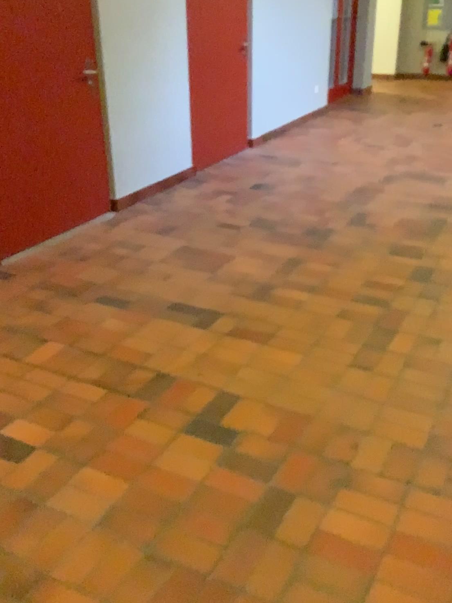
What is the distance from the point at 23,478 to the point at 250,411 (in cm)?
87

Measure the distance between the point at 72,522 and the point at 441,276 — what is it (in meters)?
2.49

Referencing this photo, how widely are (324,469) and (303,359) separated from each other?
73cm

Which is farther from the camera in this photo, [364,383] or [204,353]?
[204,353]

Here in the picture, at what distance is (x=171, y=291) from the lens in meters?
3.53

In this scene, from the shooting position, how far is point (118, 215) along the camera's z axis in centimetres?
475

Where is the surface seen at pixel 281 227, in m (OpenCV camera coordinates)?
(0.39, -0.52, 4.44)

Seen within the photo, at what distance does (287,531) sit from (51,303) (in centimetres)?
196

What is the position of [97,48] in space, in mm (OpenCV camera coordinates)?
(-891, -1746, 4377)

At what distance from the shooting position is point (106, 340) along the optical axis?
3052 mm

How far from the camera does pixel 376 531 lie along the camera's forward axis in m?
1.96

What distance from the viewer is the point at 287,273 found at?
3722mm

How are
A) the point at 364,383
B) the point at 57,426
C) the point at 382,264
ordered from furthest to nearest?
the point at 382,264 → the point at 364,383 → the point at 57,426

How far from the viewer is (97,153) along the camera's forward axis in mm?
4570

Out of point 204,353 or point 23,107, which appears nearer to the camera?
point 204,353

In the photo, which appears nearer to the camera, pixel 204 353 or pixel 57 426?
pixel 57 426

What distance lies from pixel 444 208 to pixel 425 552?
10.9 ft

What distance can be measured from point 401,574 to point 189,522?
0.64m

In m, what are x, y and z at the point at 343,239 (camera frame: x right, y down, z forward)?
(0.77, -0.41, 4.19)

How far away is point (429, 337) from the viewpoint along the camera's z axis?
9.91 feet

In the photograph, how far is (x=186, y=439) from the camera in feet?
7.83

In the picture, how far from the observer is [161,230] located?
444 cm

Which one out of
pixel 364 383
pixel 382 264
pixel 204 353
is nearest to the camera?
pixel 364 383
